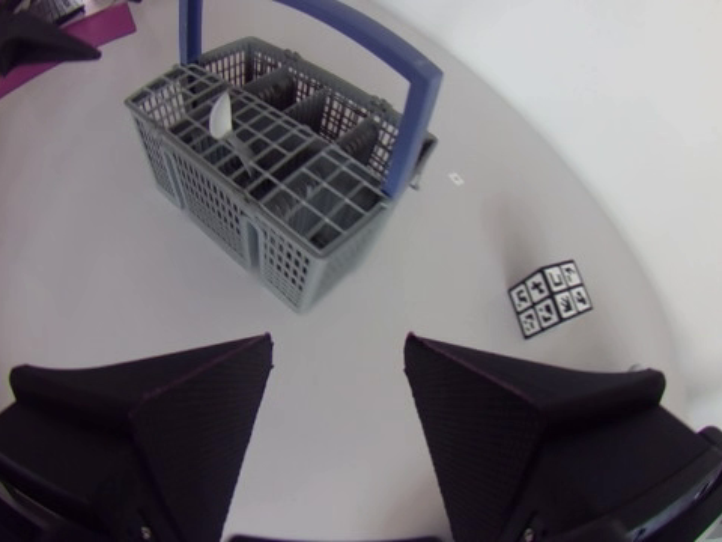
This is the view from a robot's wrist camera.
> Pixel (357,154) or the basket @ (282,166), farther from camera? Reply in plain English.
Measured from the camera, the farther of pixel (357,154) and the basket @ (282,166) is pixel (357,154).
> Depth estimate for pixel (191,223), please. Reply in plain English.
Along the camera's viewing axis, pixel (191,223) is 30.1 centimetres out.
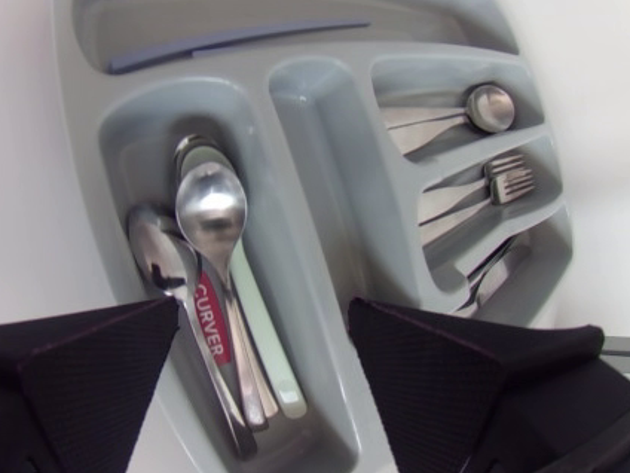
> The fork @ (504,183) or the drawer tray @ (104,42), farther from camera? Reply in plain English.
Measured from the camera, the farther of the fork @ (504,183) and the drawer tray @ (104,42) is the fork.
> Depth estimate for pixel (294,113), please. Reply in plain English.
Along the camera's viewing axis, pixel (294,113) is 15.6 centimetres out.
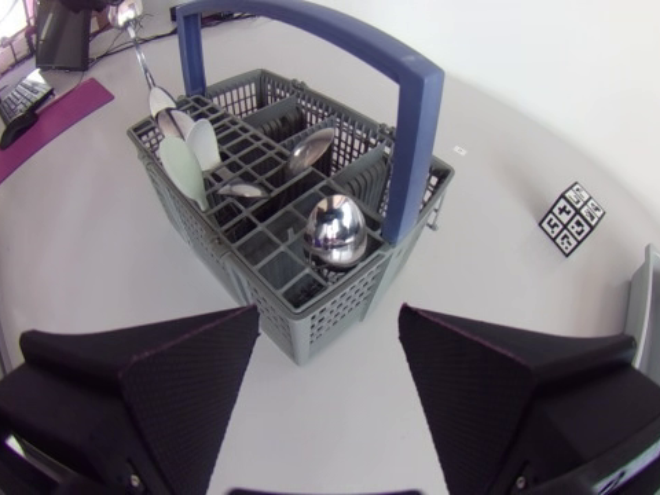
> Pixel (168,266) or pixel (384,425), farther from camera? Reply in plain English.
Measured from the camera, the farther of pixel (168,266) and pixel (384,425) is pixel (168,266).
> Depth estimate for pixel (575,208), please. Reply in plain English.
Along the camera's viewing axis, pixel (575,208) is 28.0 centimetres out.
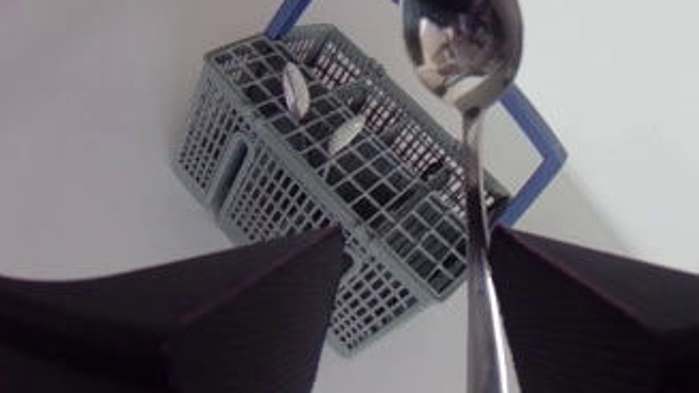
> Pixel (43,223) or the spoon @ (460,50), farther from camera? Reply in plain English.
Measured from the camera, the farther of pixel (43,223) and the spoon @ (460,50) is pixel (43,223).
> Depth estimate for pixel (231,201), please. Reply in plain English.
Along the camera's viewing axis, pixel (231,201) is 33.9 centimetres out.
